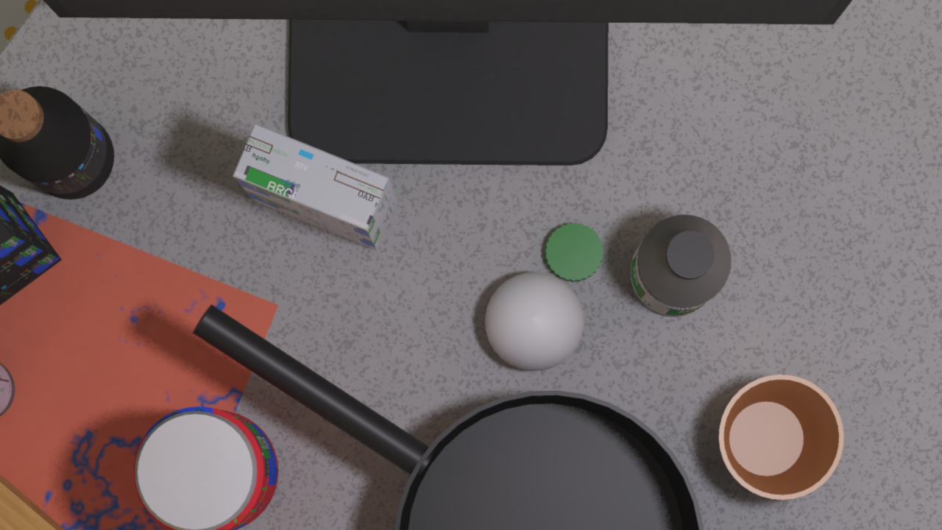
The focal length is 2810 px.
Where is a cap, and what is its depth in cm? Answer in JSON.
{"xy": [574, 252], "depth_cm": 191.7}
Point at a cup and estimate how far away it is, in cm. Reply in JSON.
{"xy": [781, 436], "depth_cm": 192.0}
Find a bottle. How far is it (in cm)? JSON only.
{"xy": [54, 142], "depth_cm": 176.9}
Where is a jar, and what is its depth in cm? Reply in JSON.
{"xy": [205, 470], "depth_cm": 177.1}
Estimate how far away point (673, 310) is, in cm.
185.4
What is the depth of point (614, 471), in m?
1.919
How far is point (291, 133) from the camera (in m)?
1.931
